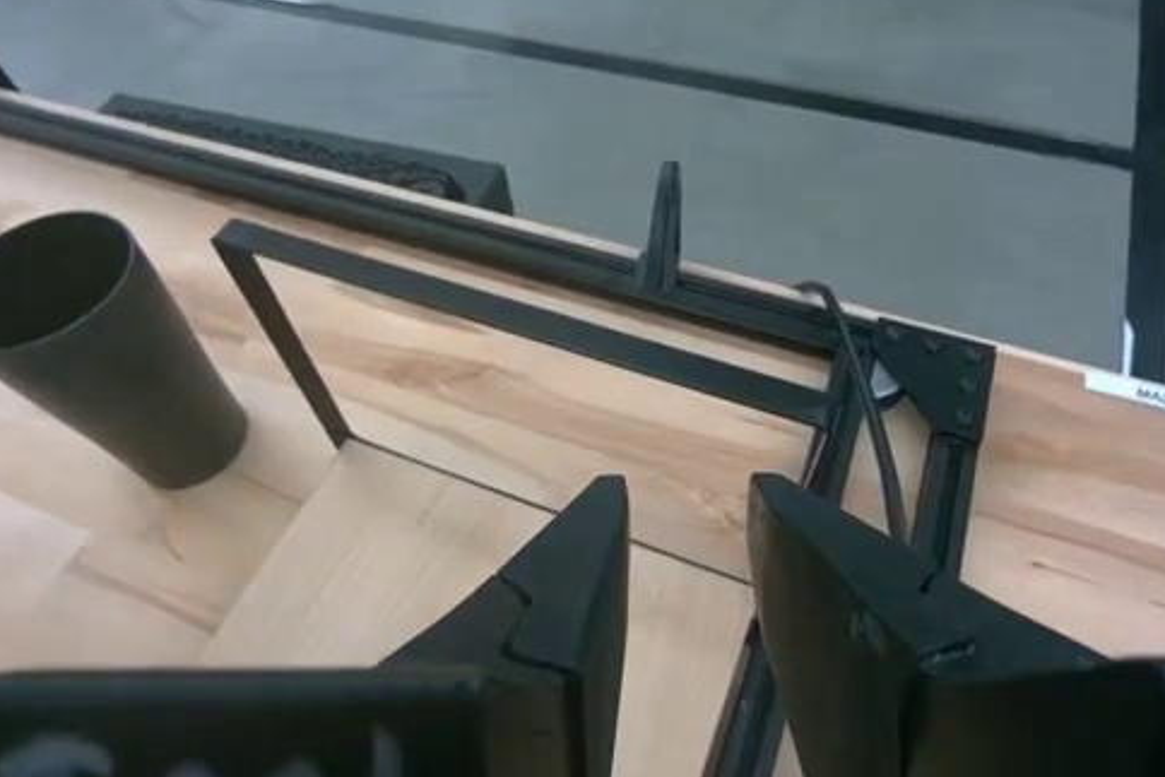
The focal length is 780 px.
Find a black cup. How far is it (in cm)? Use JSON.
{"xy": [92, 345], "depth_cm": 30.7}
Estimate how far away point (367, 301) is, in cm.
47.2
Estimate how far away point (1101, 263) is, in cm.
156.7
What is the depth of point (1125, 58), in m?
1.960
